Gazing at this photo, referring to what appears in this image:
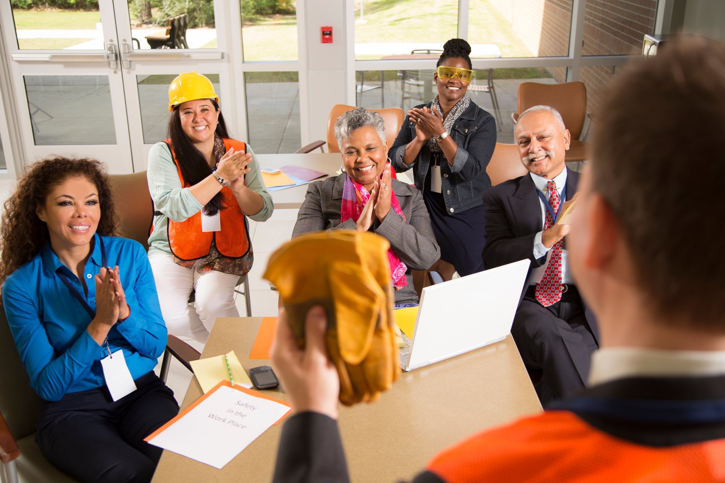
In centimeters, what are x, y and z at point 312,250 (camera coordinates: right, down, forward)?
(-6, 1, 66)

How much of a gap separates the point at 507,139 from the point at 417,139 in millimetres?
3937

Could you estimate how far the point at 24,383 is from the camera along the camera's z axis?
6.20 ft

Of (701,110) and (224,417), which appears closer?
(701,110)

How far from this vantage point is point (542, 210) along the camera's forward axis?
2.47 m

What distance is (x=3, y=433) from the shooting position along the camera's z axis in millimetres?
1587

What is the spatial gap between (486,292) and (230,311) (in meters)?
1.53

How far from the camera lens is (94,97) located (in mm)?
6227

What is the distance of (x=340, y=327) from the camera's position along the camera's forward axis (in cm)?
64

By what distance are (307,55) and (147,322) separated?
4567 millimetres

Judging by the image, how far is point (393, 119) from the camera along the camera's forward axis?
14.2ft

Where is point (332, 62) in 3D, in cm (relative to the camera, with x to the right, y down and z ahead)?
(-31, -183, 602)

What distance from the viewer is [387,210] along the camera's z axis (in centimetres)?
235

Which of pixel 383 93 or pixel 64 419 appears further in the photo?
pixel 383 93

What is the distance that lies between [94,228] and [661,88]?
1.95 meters

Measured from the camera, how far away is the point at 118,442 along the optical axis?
174 cm

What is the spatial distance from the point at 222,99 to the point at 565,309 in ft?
15.8

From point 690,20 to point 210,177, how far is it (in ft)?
19.3

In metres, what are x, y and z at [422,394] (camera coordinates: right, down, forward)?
(0.16, 0.42, 1.62)

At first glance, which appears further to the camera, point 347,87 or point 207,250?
point 347,87

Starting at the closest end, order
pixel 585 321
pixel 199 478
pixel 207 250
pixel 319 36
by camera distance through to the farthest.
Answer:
pixel 199 478 < pixel 585 321 < pixel 207 250 < pixel 319 36

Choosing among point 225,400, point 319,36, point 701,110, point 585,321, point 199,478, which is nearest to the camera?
point 701,110

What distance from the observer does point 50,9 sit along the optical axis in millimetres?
5883
